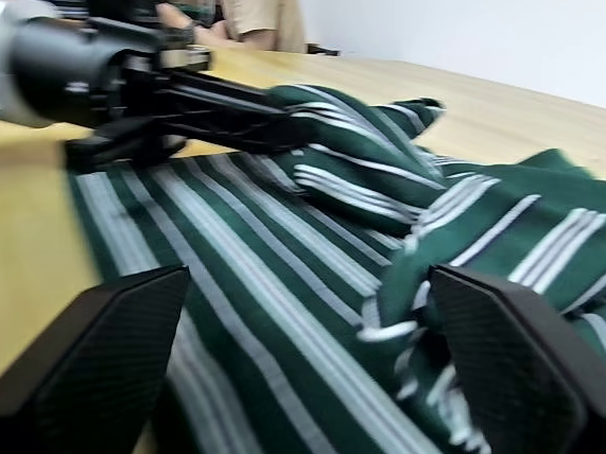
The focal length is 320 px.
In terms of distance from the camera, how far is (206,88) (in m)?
0.17

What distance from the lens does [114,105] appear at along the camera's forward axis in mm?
161

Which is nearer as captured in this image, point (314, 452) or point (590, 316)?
point (314, 452)

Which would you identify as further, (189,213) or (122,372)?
(189,213)

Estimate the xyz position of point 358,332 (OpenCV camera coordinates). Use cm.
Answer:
(1.9, 3.6, 10.9)

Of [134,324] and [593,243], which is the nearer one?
[134,324]

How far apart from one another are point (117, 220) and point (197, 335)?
0.08 meters

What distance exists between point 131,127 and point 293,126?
7.5cm

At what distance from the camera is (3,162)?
0.661 ft

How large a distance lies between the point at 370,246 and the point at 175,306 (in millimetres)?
92

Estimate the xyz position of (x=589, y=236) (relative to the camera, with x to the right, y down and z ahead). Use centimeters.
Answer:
(11.5, 0.4, 12.7)

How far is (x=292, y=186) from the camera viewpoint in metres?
0.20

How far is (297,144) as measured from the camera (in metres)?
0.17

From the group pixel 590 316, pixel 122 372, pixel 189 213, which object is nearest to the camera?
pixel 122 372

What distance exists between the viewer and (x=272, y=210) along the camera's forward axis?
17.1 centimetres

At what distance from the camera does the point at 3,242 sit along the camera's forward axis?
0.14m

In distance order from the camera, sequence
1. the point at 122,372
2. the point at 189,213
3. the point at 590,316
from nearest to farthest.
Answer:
1. the point at 122,372
2. the point at 590,316
3. the point at 189,213

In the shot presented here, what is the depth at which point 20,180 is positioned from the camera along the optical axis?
0.18 meters

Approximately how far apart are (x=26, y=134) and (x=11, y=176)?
74 millimetres

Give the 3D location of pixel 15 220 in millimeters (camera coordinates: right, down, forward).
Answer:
(-135, -3, 154)

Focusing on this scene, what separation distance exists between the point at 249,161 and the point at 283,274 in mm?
109

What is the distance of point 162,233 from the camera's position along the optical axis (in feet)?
0.48

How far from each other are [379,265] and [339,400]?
0.07 m
